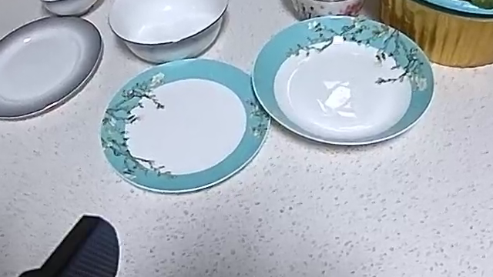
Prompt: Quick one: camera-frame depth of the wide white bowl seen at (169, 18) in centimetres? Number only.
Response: 82.5

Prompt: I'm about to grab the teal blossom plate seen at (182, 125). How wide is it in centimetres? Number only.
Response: 23.6

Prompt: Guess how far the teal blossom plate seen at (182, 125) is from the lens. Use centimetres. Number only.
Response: 67.5

